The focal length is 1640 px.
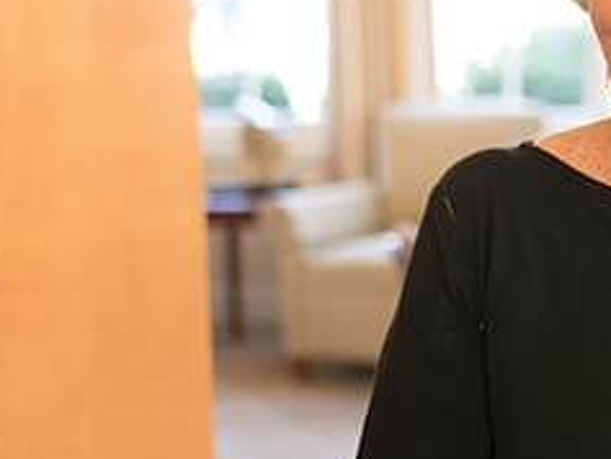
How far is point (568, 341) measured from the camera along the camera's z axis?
1.63 m

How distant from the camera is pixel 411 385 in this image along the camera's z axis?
1667mm

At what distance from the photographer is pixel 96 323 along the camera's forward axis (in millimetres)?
3029

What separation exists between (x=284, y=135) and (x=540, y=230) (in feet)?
18.9

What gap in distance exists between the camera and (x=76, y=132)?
2968mm

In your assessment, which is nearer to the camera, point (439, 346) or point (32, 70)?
point (439, 346)

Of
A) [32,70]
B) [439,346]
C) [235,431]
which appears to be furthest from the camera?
[235,431]

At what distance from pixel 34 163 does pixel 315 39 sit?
5051 mm

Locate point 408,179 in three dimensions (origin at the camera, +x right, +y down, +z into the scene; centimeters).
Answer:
(44, -22, 709)

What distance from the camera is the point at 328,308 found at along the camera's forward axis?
6.55m

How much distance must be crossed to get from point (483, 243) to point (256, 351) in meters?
5.69

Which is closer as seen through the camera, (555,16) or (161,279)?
(161,279)

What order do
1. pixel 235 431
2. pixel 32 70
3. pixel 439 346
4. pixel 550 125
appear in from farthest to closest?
1. pixel 550 125
2. pixel 235 431
3. pixel 32 70
4. pixel 439 346

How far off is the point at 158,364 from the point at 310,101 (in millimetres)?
4966

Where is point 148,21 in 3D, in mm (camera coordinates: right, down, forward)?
(-281, -373, 2981)

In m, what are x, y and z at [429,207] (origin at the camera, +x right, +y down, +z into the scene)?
(0.13, -0.02, 1.71)

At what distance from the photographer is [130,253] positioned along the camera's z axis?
3.03 meters

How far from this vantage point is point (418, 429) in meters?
1.66

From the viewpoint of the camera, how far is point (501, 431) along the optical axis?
1653mm

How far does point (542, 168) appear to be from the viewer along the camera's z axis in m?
1.72

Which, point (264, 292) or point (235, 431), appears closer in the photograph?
point (235, 431)

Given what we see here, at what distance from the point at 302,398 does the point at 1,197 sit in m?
3.61

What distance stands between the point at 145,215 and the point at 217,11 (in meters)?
5.15
